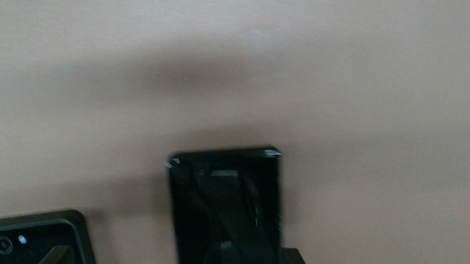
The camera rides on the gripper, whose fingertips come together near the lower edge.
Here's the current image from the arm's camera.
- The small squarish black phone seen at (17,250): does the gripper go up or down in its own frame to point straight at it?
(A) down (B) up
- (A)
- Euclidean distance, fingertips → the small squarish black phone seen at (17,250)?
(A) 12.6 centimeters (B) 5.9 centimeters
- (A)
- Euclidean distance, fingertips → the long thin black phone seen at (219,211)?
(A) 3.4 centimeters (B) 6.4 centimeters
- (B)
